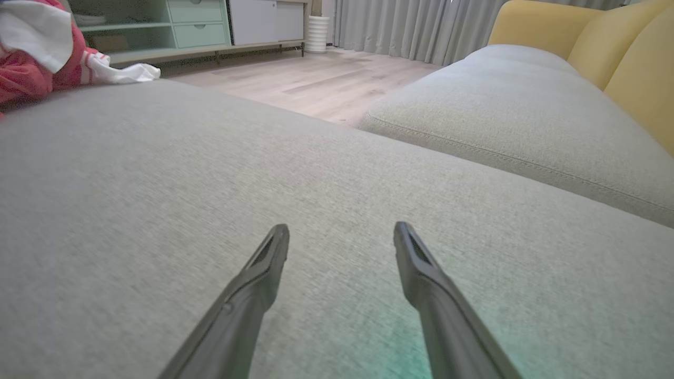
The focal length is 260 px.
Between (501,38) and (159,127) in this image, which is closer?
(159,127)

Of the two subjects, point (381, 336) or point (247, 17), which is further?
point (247, 17)

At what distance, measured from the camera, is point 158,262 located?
0.12 metres

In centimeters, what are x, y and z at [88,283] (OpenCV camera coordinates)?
(-11.1, 3.3, 11.1)

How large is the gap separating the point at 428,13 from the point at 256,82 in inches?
93.02

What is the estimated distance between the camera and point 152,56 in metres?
1.62

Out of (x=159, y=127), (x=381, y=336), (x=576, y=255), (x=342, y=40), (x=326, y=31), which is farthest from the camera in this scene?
(x=342, y=40)

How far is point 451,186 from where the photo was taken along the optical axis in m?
0.20

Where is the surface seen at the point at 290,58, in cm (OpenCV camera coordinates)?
(-49.2, -160.0, 270.4)

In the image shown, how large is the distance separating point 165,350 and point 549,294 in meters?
0.17

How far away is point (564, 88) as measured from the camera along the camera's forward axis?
0.65 m

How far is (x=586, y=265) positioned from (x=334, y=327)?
14.9 cm

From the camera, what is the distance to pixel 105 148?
8.04 inches

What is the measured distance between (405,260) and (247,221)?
9.4cm

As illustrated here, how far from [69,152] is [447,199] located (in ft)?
0.96

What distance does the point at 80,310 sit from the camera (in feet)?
0.33

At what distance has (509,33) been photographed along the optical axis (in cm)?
199.0

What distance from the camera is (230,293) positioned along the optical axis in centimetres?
7.4

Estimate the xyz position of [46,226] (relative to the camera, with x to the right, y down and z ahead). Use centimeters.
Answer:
(-16.2, 0.9, 13.6)

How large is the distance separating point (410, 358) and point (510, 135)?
1.374 ft

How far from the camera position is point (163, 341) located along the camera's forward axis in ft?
0.31

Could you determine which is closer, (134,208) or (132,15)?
(134,208)

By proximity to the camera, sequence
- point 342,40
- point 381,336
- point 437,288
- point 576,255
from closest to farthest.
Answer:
point 437,288
point 381,336
point 576,255
point 342,40
